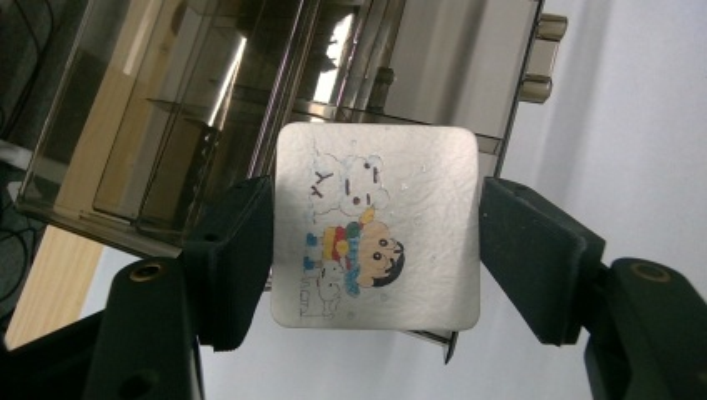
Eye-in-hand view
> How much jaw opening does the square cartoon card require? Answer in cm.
6
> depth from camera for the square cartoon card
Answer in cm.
10
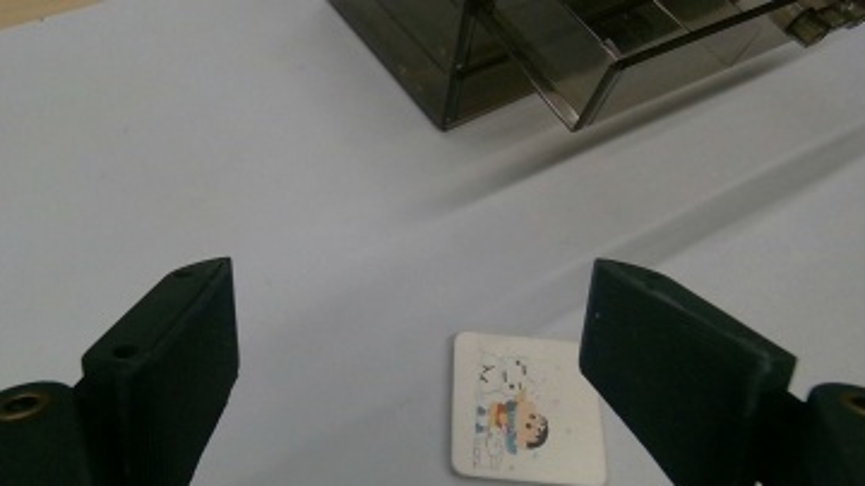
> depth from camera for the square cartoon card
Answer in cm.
20
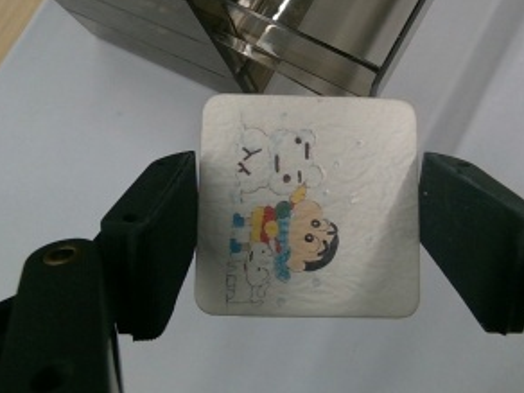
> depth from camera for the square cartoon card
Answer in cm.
10
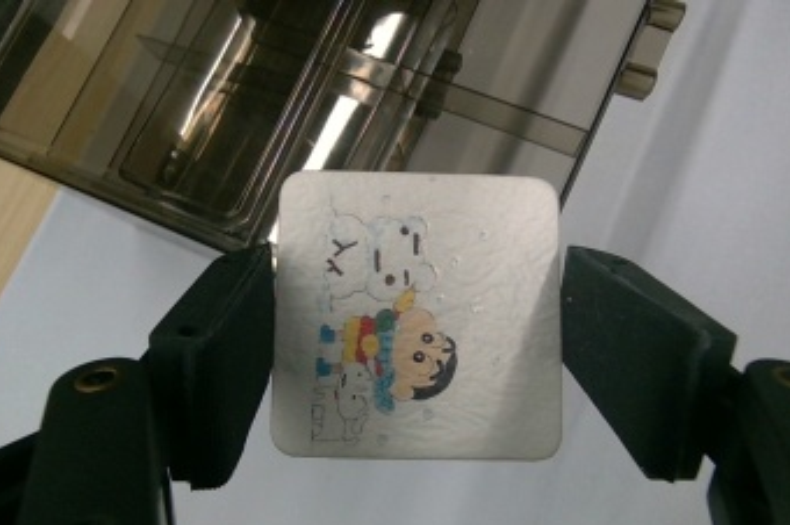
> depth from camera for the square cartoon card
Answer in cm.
10
